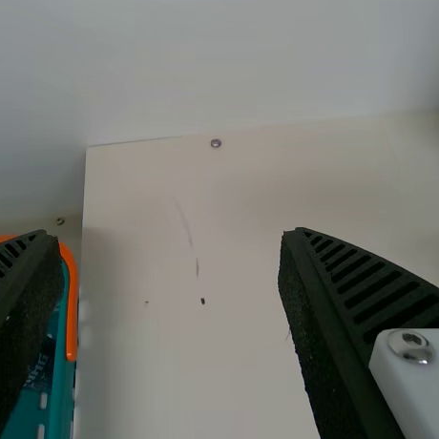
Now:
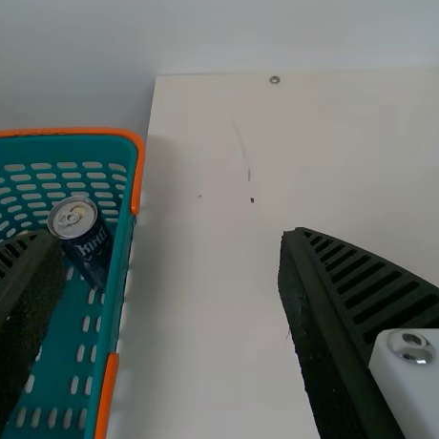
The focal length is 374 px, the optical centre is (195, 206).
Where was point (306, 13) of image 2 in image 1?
[241, 77]
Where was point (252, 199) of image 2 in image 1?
[202, 300]
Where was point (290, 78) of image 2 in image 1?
[231, 138]
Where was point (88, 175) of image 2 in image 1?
hidden
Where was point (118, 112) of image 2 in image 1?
[50, 182]
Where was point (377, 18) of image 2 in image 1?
[316, 76]
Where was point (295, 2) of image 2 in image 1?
[228, 68]
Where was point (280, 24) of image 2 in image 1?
[214, 89]
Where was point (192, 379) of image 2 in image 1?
out of view
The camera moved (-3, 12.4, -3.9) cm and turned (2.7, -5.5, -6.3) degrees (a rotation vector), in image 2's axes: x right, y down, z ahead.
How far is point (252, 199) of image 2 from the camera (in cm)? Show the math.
In image 1: (202, 300)
Lens distortion: small
Corrected for the turn = (202, 300) rotated by (-2.7, 5.5, 6.3) degrees = (227, 322)
Disparity in y = 322 − 199 = 123 px
Pixels from centre = 322 − 206 = 116 px
Depth = (focal length × move down − pixels from centre × move ahead) ÷ disparity = (374 × 12.4 − 116 × (-3.9)) ÷ 123 = (4637.6 − (-452.4)) ÷ 123 = 5090 ÷ 123 = 41.4 cm
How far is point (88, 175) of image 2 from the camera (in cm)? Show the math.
In image 1: hidden, so can't triangulate
Depth by eye ≈ 47.8 cm
